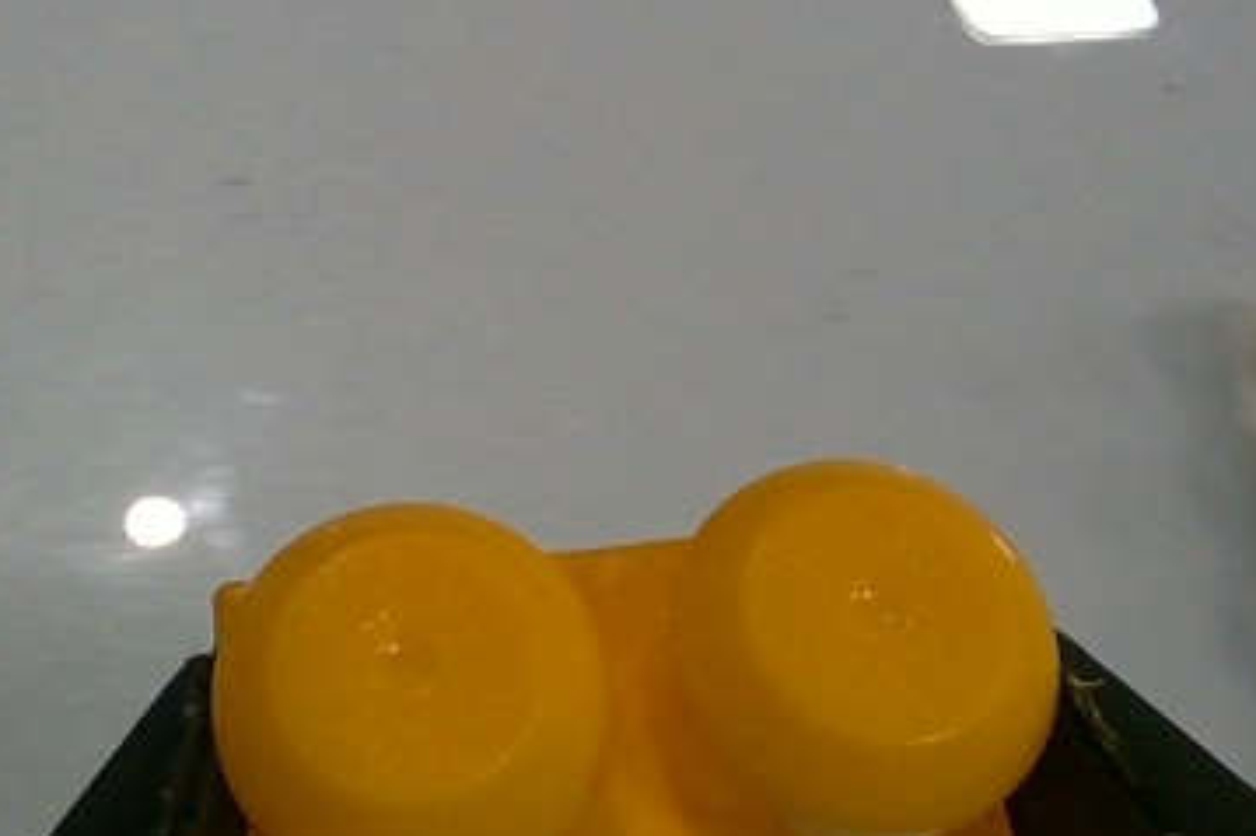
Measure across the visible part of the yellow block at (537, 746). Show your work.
Real span ≈ 5.1 cm
Edges: (229, 779), (1053, 691)
Apparent span = sqrt((1053 - 229)^2 + (779 - 691)^2) = 829 px
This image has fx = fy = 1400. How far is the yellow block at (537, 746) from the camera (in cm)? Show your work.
Depth = focal length * real span / apparent span = 1400 * 5.1 / 829 = 8.6 cm
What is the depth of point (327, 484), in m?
0.26
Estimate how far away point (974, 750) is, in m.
0.08
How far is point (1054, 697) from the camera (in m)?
0.09
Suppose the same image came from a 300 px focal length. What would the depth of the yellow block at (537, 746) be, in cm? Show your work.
Depth = focal length * real span / apparent span = 300 * 5.1 / 829 = 1.8 cm
